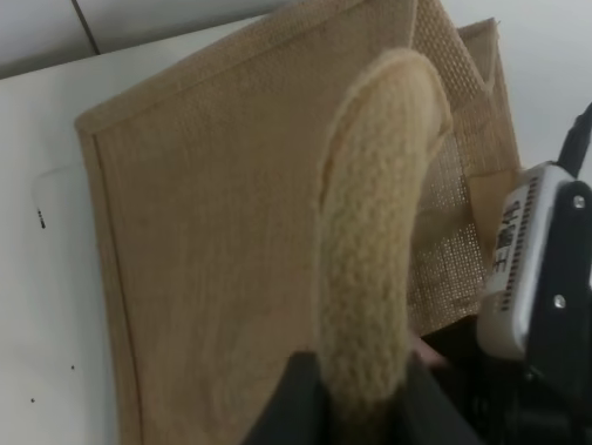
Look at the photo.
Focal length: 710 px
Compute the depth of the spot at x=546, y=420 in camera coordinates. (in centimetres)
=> That's 23.5cm.
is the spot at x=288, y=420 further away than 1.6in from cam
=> yes
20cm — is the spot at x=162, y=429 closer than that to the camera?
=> no
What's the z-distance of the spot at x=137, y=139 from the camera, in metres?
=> Approximately 0.423m.
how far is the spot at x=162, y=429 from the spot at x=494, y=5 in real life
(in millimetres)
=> That's roughly 322mm.
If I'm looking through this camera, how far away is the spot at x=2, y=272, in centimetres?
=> The camera is 45.2cm from the spot at x=2, y=272.
